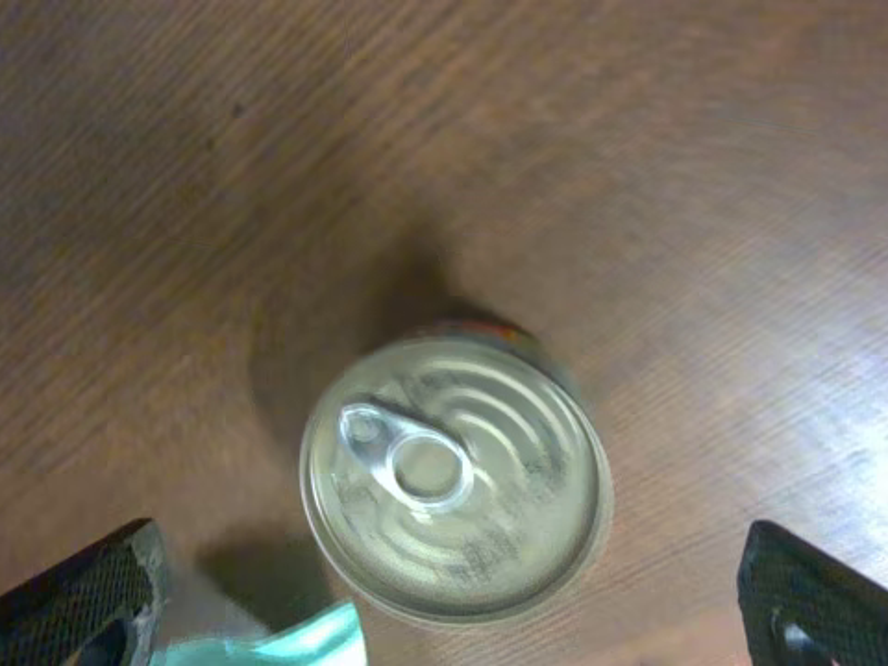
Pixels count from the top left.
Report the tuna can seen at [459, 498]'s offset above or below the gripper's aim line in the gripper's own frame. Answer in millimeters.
28mm down
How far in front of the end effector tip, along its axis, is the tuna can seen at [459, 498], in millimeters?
45mm
